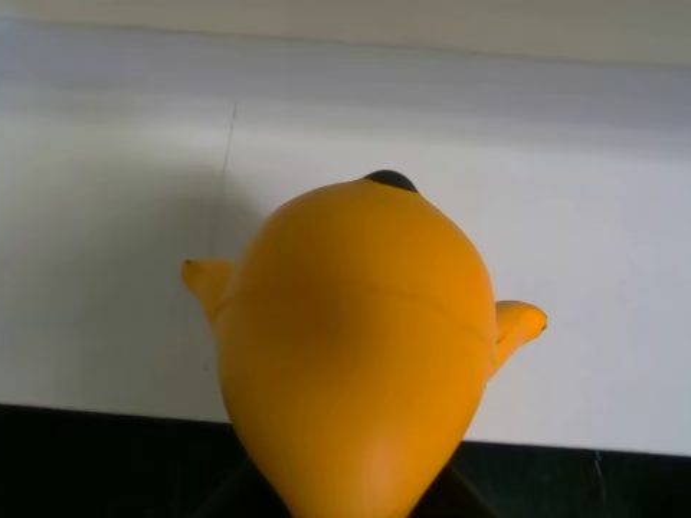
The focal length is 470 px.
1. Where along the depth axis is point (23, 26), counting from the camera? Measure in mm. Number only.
241
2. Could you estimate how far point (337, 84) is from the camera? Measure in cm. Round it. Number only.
24
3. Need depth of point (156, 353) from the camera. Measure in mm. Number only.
180
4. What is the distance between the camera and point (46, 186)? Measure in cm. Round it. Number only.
20
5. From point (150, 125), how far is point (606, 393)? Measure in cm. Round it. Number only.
23
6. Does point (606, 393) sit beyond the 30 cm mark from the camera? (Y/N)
N
